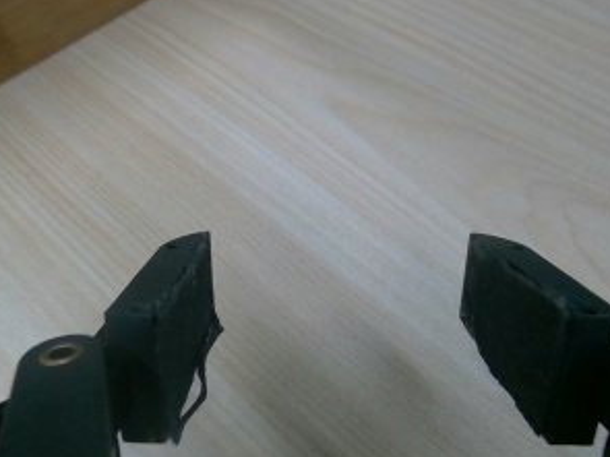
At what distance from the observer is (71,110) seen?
0.17 m

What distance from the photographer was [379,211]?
0.487ft

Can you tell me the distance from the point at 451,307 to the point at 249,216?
0.225 feet

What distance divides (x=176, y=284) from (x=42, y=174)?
10.8cm

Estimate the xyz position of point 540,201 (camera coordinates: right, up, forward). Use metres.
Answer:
(0.079, 0.009, 0.151)

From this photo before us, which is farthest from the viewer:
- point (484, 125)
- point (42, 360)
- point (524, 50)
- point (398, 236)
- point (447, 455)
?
point (524, 50)

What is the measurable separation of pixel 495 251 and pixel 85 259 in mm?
117

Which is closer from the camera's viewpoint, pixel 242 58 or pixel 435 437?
pixel 435 437

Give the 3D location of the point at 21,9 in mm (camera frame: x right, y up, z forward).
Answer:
(-106, 82, 166)

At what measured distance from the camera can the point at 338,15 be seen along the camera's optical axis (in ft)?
0.66

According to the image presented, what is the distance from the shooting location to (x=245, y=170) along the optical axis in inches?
6.16

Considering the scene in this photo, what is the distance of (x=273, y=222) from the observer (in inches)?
5.75

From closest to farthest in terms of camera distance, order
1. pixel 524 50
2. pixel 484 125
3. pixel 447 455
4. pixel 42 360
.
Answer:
pixel 42 360
pixel 447 455
pixel 484 125
pixel 524 50

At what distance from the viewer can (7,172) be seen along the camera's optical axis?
15.5 centimetres

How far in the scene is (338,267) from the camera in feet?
0.45

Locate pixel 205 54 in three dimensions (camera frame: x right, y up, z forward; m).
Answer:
(-0.041, 0.072, 0.186)

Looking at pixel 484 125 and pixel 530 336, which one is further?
pixel 484 125

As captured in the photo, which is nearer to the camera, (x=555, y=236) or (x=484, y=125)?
(x=555, y=236)

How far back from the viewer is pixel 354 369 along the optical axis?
123mm

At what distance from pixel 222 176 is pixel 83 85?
74 mm

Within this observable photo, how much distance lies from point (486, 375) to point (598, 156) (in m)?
0.10

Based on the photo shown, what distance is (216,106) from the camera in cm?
17.2
